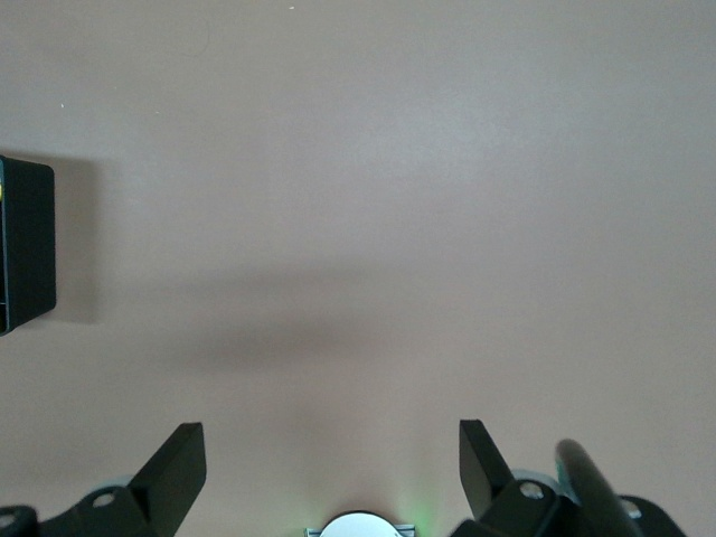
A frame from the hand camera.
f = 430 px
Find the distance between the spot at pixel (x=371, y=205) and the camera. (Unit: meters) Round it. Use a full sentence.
Along the camera's viewing axis, the spot at pixel (x=371, y=205) is 0.64 meters out.
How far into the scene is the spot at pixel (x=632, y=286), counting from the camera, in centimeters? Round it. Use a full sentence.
Looking through the camera, the spot at pixel (x=632, y=286) is about 65 centimeters away.
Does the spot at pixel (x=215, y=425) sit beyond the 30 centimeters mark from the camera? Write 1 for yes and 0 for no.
1
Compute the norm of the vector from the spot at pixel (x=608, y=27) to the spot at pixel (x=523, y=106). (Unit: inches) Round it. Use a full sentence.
Taking depth into account, the spot at pixel (x=608, y=27) and the spot at pixel (x=523, y=106) are 6 inches apart.
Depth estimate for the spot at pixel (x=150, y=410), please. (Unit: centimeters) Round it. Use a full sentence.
Relative to the camera, the spot at pixel (x=150, y=410) sits at a depth of 71 centimeters.
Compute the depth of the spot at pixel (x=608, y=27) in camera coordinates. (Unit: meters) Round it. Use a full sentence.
In this image, the depth of the spot at pixel (x=608, y=27) is roughly 0.59 meters.
